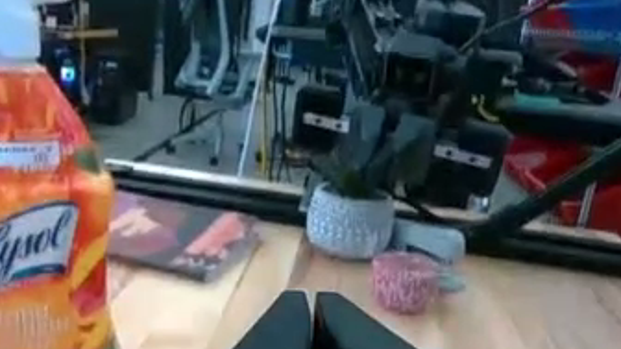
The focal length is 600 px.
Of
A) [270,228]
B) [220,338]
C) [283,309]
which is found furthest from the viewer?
[270,228]

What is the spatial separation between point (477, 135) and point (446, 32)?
0.348 feet

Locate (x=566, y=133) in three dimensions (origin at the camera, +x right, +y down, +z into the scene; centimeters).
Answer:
(53.5, -8.3, 131.8)

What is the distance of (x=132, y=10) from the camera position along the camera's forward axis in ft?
15.174

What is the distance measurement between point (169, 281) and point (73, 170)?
0.285m

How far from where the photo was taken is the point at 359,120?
529 millimetres

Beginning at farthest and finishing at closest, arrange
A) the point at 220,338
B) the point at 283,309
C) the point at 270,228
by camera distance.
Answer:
the point at 270,228, the point at 220,338, the point at 283,309

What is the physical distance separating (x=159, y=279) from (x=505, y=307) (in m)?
0.364

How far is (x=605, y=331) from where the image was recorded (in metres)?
0.624

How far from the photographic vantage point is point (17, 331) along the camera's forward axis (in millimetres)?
325

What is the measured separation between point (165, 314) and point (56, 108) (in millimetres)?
253

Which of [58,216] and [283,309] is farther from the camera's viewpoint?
[58,216]

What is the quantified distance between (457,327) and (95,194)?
15.30 inches

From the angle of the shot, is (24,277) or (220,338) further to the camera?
(220,338)

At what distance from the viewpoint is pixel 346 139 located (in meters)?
0.551

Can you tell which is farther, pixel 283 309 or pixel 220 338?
pixel 220 338

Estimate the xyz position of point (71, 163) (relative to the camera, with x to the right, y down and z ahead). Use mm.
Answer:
(-138, -6, 333)

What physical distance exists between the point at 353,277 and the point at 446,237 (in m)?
0.120

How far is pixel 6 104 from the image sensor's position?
1.045 feet

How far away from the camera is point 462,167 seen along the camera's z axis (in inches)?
21.26

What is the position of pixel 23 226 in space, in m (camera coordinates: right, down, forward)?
(-0.160, 0.028, 0.317)

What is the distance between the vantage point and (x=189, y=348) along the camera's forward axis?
0.479 metres

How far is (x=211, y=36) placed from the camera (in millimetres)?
4717
